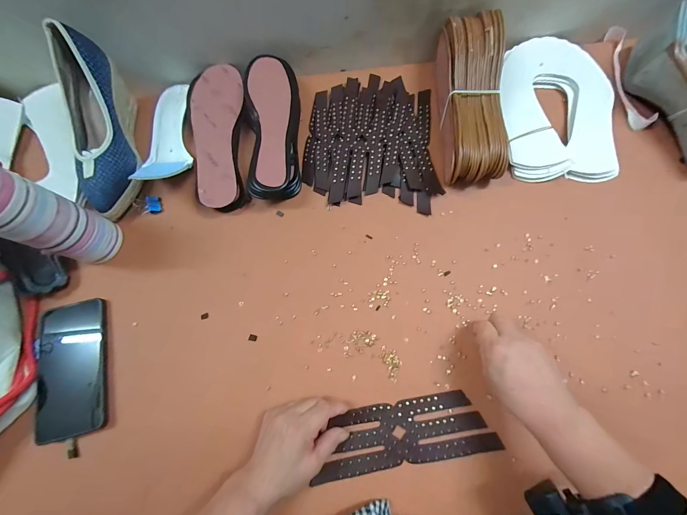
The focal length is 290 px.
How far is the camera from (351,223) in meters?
0.426

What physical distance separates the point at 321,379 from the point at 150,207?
0.342 m

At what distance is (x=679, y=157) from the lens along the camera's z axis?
0.438m

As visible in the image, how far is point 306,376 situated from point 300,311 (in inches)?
3.23

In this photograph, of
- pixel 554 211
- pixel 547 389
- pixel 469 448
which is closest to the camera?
pixel 547 389

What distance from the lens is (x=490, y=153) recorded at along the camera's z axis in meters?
0.395

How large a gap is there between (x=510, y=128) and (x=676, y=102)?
0.728 feet

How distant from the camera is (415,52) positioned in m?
0.478

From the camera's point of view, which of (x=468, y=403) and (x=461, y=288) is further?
(x=461, y=288)

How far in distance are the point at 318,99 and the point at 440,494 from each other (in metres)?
0.587

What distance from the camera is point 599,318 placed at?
37.9 centimetres

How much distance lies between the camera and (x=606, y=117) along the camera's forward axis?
0.447m

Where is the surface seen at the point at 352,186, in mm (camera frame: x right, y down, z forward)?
(13, -105, 434)

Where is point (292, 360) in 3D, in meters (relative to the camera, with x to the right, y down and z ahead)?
(-0.065, 0.132, 0.376)

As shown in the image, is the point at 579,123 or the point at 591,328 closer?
the point at 591,328

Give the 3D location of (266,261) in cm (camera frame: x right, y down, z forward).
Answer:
(-10.8, 0.6, 41.3)

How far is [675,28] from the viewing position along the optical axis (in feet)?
1.322

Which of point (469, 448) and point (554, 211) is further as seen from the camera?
point (554, 211)

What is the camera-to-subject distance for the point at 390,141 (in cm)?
44.6

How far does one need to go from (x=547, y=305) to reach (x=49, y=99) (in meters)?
0.779

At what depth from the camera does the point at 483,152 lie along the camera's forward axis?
0.395 metres

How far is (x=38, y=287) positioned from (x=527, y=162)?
687 mm

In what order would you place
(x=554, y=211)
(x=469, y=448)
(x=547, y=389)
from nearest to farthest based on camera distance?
(x=547, y=389)
(x=469, y=448)
(x=554, y=211)
